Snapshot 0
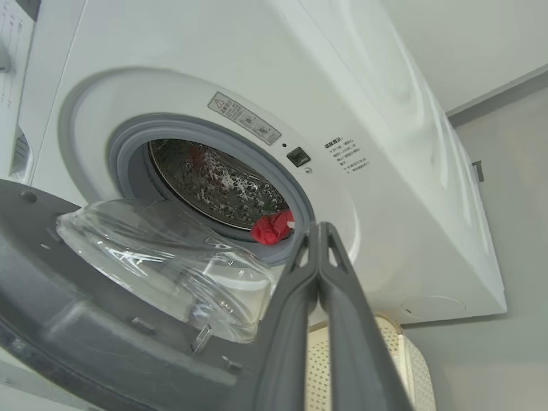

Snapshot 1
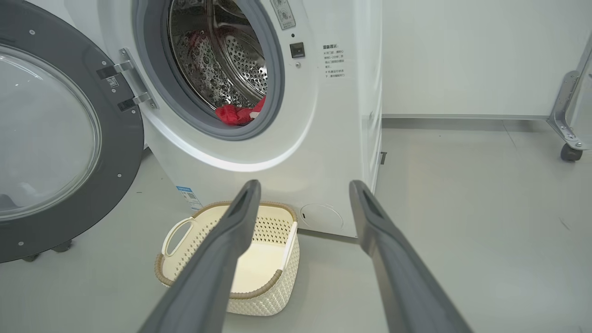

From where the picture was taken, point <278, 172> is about 51.4 centimetres away.
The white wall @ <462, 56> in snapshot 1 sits 71.6 centimetres from the camera.
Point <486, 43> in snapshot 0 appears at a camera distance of 63.0 centimetres.
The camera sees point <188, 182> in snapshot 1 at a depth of 67.2 centimetres.
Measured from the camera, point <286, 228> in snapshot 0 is 52.1 centimetres away.
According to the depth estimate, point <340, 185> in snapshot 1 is 47.9 centimetres from the camera.
